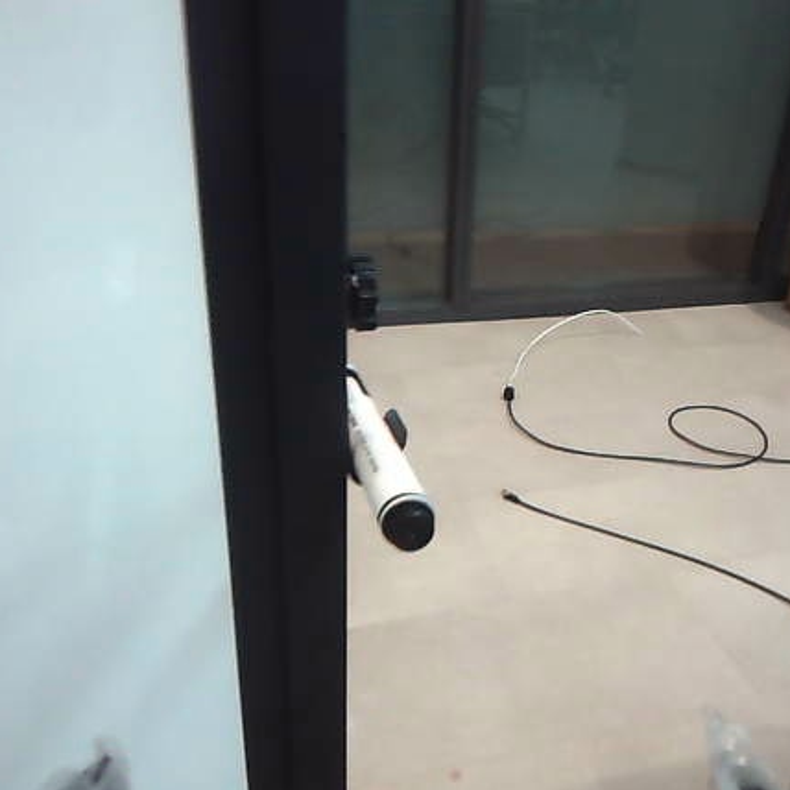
**Question:** how far forward along the gripper's axis is the point at x=379, y=466 relative to the finger tips
Give it in inches.
**Answer:** 5.6 in

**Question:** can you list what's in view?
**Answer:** a pale panel with a black frame, a black knob, a white tube with a black end, some cables on a beige floor and dark-framed glass at the back.

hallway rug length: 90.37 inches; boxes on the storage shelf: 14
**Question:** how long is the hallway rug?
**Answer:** 90.37 inches

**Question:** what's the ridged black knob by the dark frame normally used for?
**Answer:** turning to tighten or loosen something

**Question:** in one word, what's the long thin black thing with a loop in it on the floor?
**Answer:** cable

